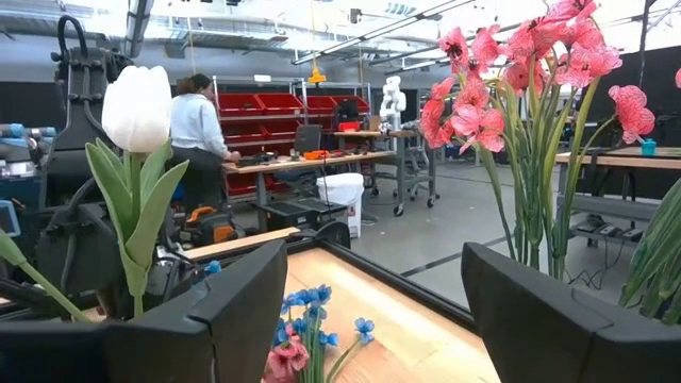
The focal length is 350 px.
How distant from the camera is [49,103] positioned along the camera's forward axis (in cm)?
367.8

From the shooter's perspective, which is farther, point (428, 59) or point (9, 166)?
point (428, 59)

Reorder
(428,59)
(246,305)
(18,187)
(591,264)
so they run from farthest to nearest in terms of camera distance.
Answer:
(428,59), (591,264), (18,187), (246,305)

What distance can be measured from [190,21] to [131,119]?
519.1 cm

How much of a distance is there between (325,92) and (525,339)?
554.4cm

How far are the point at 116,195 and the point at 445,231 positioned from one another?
336.4 centimetres

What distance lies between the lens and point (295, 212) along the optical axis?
7.937 ft

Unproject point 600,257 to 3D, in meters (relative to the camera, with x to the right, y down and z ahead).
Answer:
(1.933, 0.485, 2.548)

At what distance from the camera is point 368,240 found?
3238mm

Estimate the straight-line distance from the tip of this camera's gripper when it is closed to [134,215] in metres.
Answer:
0.160

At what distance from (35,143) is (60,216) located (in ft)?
8.901

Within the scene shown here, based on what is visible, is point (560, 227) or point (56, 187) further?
point (56, 187)

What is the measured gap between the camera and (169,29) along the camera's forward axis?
14.645 ft

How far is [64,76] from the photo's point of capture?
434 mm

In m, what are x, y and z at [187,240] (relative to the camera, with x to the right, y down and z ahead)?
(-0.982, 0.304, 2.177)

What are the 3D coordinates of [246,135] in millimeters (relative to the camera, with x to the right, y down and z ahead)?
(-1181, -708, 4227)

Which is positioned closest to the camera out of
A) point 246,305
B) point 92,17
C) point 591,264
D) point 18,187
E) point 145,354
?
point 145,354

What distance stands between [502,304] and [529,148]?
0.170m

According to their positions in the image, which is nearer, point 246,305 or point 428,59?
point 246,305

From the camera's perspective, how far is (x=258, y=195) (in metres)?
3.351

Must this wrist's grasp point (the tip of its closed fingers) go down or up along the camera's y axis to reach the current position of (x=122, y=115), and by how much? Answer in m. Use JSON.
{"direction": "up", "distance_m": 0.059}

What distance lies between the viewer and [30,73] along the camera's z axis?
3.798m

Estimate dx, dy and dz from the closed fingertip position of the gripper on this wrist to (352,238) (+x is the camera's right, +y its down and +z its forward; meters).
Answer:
(0.088, 0.417, 3.175)

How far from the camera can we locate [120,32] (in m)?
3.903

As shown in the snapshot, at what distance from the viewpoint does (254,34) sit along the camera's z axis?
4736 millimetres

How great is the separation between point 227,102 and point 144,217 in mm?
4324

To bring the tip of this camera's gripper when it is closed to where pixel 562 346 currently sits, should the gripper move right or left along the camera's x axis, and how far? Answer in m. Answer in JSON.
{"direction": "right", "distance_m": 0.030}
